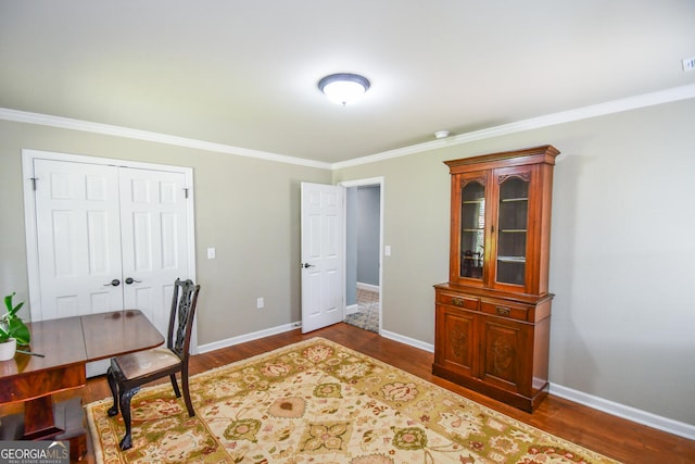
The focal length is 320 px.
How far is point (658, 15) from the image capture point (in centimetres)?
142

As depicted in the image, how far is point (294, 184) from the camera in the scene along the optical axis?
14.5 feet

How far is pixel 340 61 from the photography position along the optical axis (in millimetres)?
1833

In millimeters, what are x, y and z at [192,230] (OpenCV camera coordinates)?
(-1726, -12, 3533)

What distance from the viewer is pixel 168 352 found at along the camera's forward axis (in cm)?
250

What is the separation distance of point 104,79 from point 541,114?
10.8ft

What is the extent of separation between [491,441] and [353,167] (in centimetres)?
348

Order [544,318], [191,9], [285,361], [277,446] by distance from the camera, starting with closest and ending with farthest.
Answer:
[191,9], [277,446], [544,318], [285,361]

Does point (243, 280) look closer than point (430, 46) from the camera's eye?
No

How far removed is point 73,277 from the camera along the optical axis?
9.48 feet

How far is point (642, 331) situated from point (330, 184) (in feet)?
12.5

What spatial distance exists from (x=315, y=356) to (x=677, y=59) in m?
3.66

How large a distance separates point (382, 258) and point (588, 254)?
86.8 inches

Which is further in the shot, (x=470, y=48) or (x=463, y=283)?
(x=463, y=283)

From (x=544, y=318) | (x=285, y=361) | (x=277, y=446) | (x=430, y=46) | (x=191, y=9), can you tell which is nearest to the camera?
(x=191, y=9)

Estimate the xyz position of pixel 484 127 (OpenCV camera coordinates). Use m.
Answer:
(1.33, -1.01, 3.07)

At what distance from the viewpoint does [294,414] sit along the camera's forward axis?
245cm

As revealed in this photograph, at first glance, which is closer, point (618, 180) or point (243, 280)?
point (618, 180)

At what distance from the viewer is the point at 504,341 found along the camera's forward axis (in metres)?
2.65

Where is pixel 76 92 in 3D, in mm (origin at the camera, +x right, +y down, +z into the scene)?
(-1932, -991, 2260)

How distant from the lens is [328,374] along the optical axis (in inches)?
122

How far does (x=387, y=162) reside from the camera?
409cm

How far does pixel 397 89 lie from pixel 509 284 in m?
1.86
